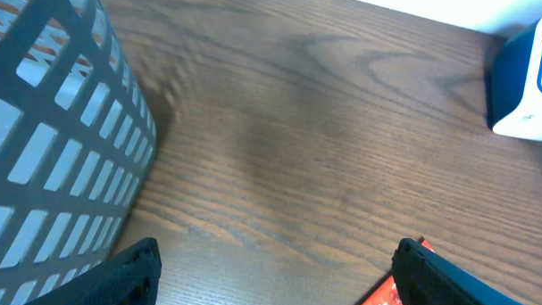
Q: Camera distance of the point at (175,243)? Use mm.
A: The camera is 296 mm from the point at (175,243).
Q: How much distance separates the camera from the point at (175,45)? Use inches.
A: Estimated at 14.3 in.
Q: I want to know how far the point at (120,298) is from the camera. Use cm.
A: Maybe 7.3 cm.
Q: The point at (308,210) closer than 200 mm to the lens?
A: no
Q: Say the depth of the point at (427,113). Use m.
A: Roughly 0.359 m from the viewpoint.
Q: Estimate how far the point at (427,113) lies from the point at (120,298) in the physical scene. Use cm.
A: Close to 38.0 cm.
